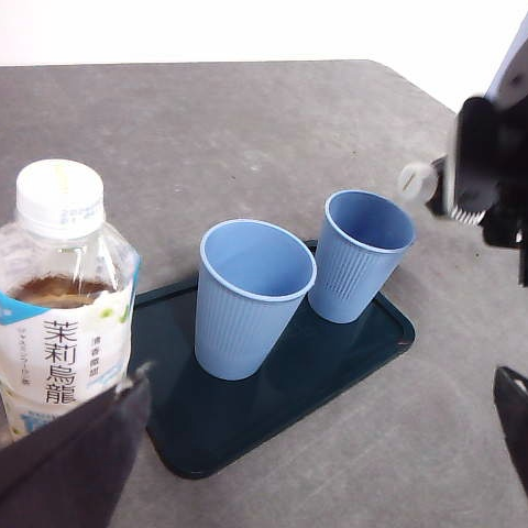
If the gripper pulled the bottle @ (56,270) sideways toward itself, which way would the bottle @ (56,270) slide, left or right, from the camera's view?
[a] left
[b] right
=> b
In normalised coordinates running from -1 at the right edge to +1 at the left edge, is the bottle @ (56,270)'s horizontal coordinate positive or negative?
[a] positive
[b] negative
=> a
